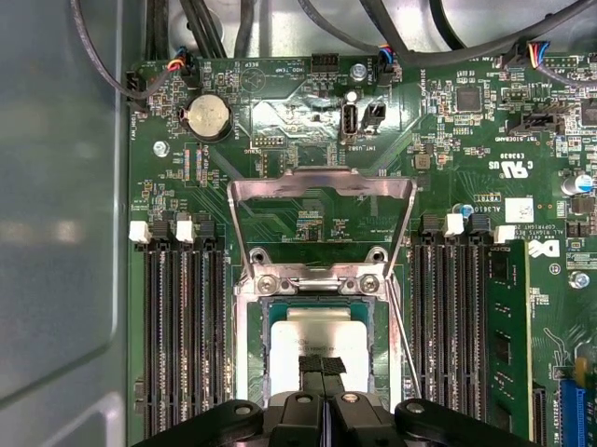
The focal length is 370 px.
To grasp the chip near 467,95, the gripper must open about 11 millimetres.
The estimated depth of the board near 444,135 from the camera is 173 millimetres.
